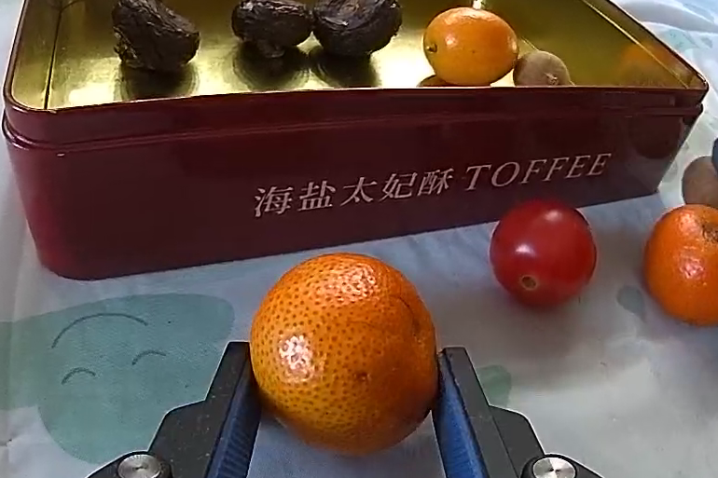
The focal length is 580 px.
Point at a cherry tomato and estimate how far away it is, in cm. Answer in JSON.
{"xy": [543, 252], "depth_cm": 14.4}
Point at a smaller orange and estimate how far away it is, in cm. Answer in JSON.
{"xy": [701, 264], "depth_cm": 14.8}
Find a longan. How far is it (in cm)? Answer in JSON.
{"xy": [543, 68], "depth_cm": 22.7}
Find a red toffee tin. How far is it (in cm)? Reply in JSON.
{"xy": [342, 178], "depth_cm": 14.4}
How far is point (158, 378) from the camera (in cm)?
12.3
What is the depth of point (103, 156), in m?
0.115
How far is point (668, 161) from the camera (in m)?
0.198
